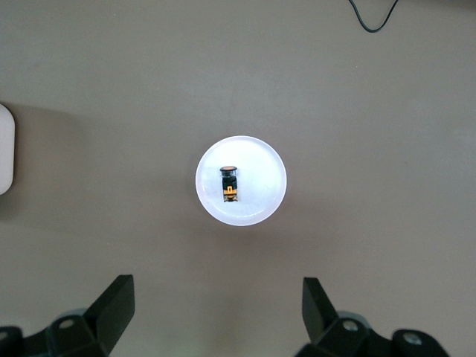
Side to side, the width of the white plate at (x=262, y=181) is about 187 mm.
